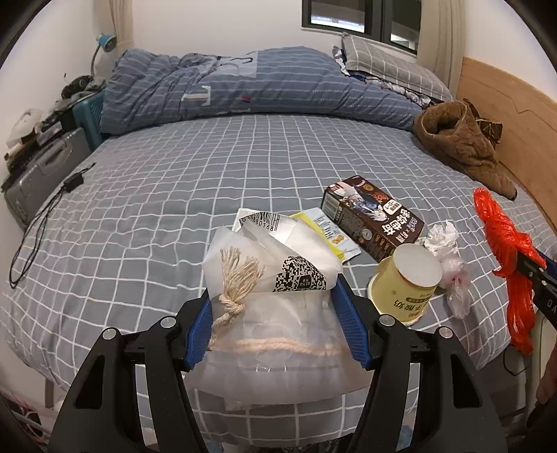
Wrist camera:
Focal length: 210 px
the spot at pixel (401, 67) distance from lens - 69 cm
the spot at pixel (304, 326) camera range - 9 cm
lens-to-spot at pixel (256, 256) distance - 10 cm
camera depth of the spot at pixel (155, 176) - 44 cm
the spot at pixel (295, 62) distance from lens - 68 cm
